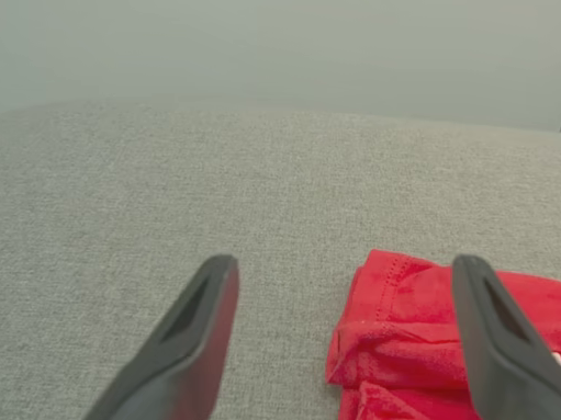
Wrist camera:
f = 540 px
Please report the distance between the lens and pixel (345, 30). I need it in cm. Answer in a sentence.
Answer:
The depth at pixel (345, 30) is 71.4 cm.
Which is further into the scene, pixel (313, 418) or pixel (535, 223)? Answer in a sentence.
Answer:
Measured from the camera, the farther of pixel (313, 418) and pixel (535, 223) is pixel (535, 223).
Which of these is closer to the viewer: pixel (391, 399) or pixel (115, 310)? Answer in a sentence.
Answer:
Checking pixel (391, 399) against pixel (115, 310), the one with less depth is pixel (391, 399).
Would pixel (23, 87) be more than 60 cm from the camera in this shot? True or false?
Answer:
true
